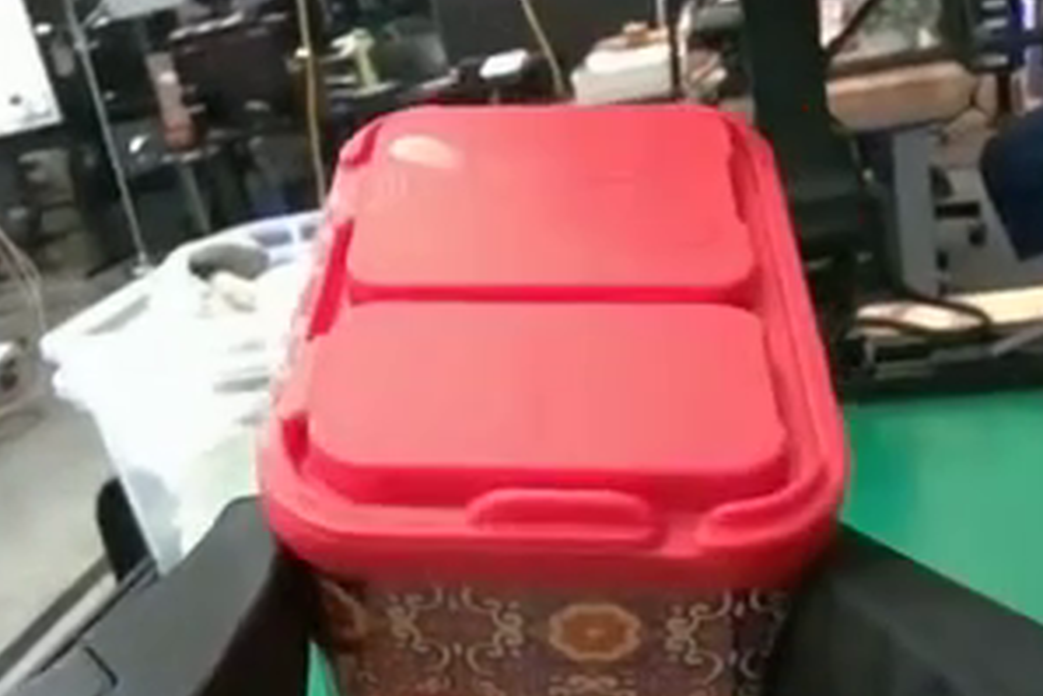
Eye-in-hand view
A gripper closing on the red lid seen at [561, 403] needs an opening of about 0.044 meters.
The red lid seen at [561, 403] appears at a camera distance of 0.090 meters.
